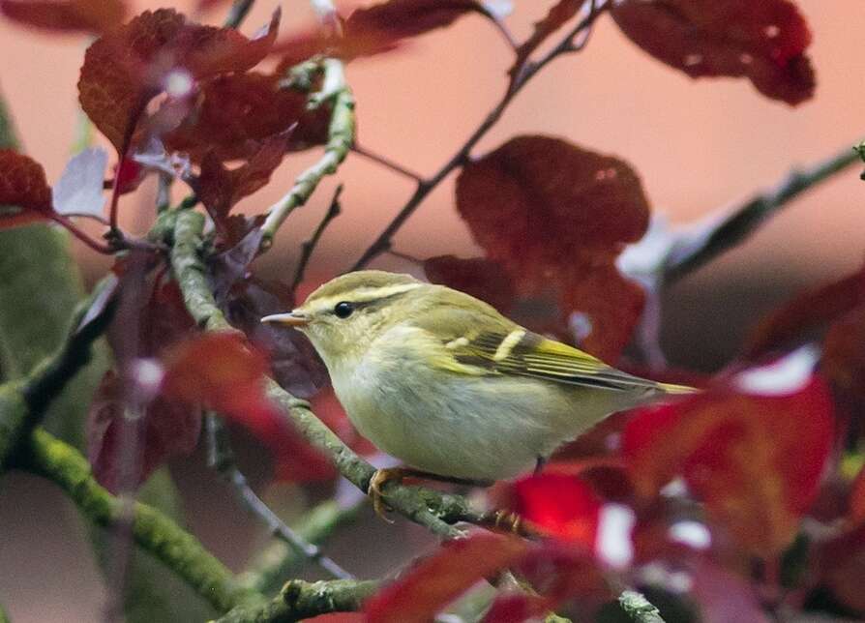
Q: open gripper how much for the red leaf at (561,227) (centimetres)? Format: JSON
A: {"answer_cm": 4.6}
Q: Estimate the physical length of the yellow-green warbler at (454,378) from the picture. In centimetres, please. Format: JSON
A: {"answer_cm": 10.4}
Q: Identify whichever of the lichen-covered branch at (299,408) and the yellow-green warbler at (454,378) lies farther from the camera. Format: JSON
A: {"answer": "yellow-green warbler"}
